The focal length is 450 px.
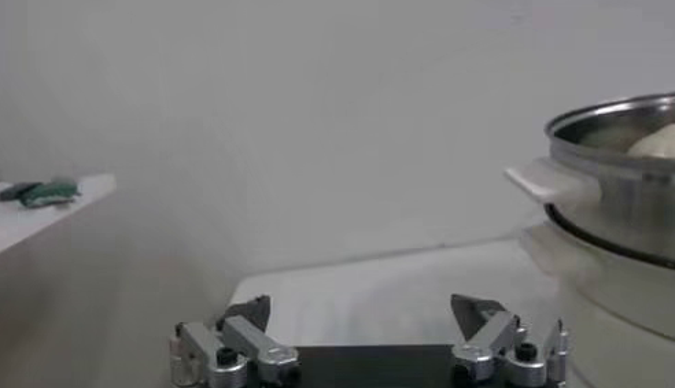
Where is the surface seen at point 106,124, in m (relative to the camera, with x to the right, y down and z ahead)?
(-0.340, -0.103, 0.661)

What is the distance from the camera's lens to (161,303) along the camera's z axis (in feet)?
2.456

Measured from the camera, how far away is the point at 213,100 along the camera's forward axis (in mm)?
650

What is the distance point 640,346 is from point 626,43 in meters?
0.476

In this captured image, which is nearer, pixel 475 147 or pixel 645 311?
pixel 645 311

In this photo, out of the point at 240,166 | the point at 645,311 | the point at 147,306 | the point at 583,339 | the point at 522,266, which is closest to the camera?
the point at 645,311

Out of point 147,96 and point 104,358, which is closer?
point 147,96

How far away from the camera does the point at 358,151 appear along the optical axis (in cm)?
67.1

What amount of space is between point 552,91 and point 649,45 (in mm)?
142

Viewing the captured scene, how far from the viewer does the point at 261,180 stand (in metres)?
0.685

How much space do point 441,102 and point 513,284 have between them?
0.885 ft

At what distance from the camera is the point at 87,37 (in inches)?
24.62

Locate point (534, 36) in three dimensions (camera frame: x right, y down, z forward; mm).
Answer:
(272, -217, 619)

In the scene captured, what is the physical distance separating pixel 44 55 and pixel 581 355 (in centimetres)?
75.2

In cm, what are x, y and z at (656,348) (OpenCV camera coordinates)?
(22.1, 10.8, 30.8)

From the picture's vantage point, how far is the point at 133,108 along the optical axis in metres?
0.654

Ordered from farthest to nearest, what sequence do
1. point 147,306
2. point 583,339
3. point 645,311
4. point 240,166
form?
point 147,306, point 240,166, point 583,339, point 645,311

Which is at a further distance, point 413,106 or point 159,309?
point 159,309

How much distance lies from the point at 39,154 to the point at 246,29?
0.368 metres

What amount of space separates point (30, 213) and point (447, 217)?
1.781ft

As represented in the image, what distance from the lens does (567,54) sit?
0.626 metres

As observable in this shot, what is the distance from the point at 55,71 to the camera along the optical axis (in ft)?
2.098

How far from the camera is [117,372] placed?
789 millimetres
